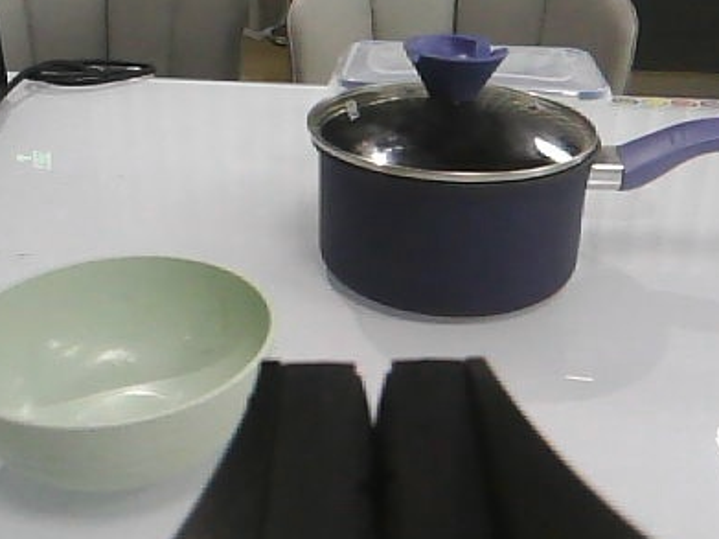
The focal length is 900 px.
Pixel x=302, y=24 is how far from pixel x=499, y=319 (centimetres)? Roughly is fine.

82 cm

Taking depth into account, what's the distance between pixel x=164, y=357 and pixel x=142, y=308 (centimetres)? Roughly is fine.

3 cm

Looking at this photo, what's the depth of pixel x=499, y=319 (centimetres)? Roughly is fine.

52 cm

